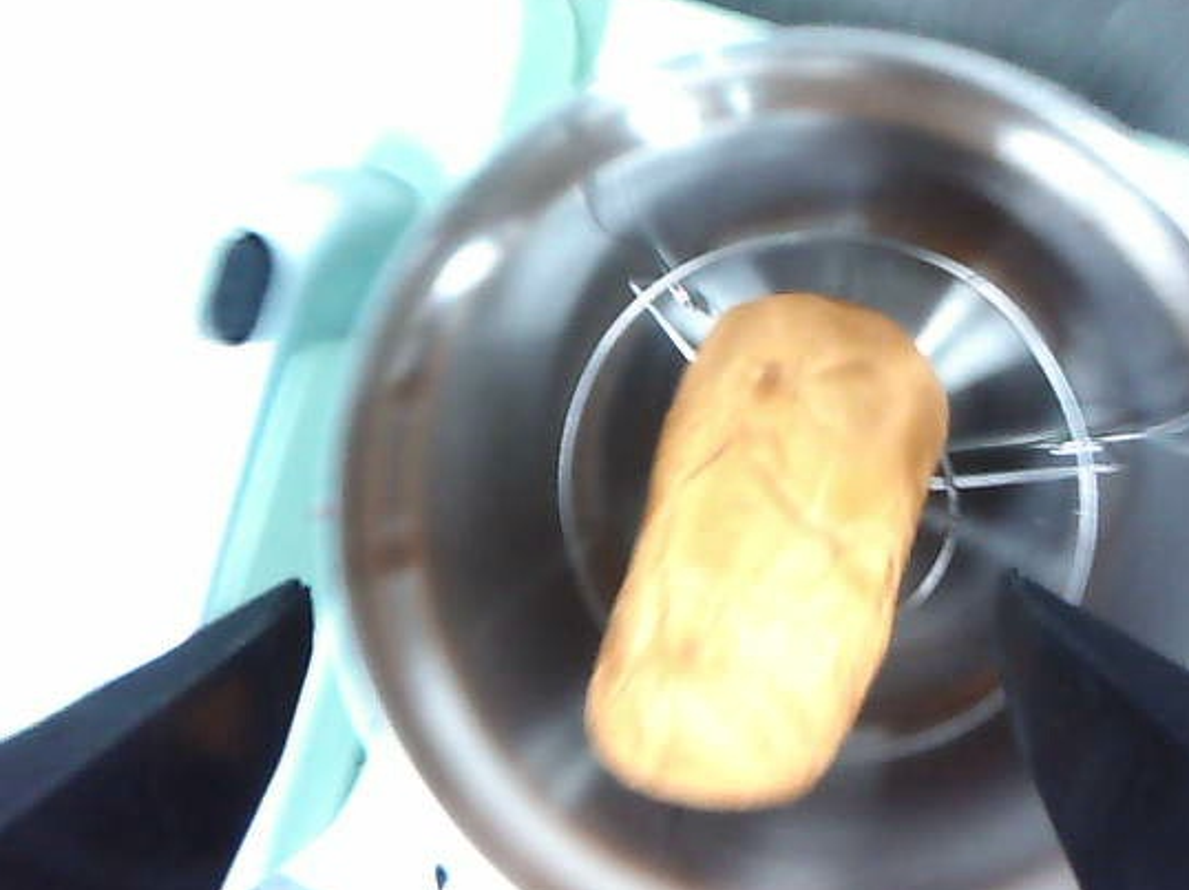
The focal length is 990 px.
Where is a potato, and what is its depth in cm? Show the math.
Pixel: (745, 643)
Opposite edges: (697, 807), (842, 304)
Size in the image = sqrt((842 - 697)^2 + (807 - 304)^2) = 523 px
Physical size ≈ 9.0 cm
Distance = focal length * physical size / size in the image = 990 * 9.0 / 523 = 17.0 cm
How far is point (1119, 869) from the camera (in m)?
0.096
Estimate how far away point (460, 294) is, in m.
0.179
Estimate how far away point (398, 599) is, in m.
0.179
